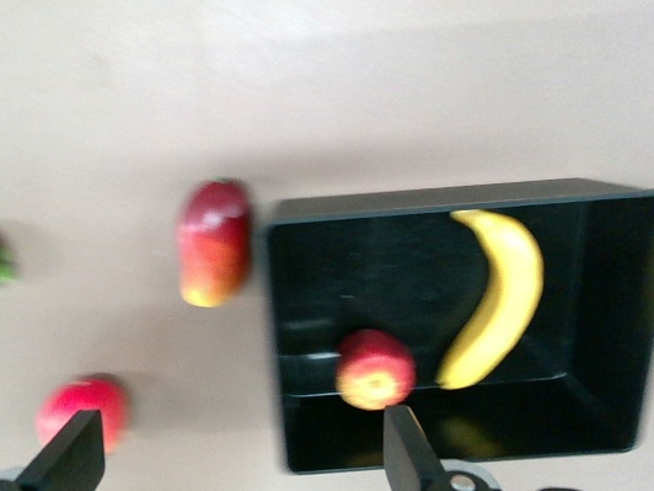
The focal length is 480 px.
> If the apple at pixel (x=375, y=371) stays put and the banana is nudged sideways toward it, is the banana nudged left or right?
left
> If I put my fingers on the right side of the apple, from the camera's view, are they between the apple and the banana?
yes
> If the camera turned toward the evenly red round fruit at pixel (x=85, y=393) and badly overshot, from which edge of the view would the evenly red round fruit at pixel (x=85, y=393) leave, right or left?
right
